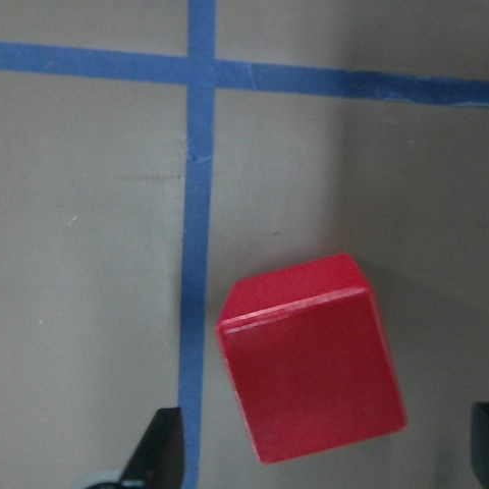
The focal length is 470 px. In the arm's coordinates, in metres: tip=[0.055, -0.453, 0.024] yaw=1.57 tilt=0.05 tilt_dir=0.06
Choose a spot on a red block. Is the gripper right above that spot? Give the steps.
Red block: at (301, 333)
Spot straight below the gripper: (323, 415)
Gap right in the picture: about -0.007 m
Gap up in the picture: about 0.034 m
Picture right, in the arm's axes = (cos(yaw), sin(yaw)) = (cos(1.57), sin(1.57)) = (0.001, 1.000)
Picture up, in the arm's axes = (-sin(yaw), cos(yaw)) = (-1.000, 0.001)
Move = gap right * picture right + gap up * picture up = -0.007 * (0.001, 1.000) + 0.034 * (-1.000, 0.001) = (-0.034, -0.007) m
Target = tip + move = (0.055, -0.453) + (-0.034, -0.007) = (0.021, -0.460) m
Length of the move = sqrt((-0.034)^2 + (-0.007)^2) = 0.035 m
Lined up (within 0.02 m)? 0.035 >= 0.02, so no
